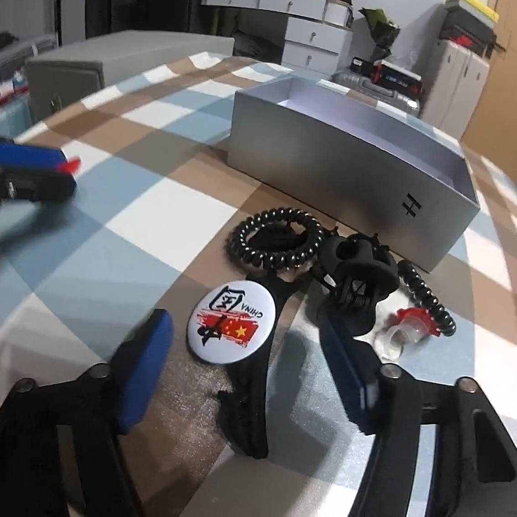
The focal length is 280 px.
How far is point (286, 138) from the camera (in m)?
0.182
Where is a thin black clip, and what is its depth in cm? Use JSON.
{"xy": [254, 385], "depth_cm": 10.5}
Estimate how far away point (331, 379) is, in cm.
11.8
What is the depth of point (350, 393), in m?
0.074
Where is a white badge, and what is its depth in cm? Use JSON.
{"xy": [230, 321], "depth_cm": 11.7}
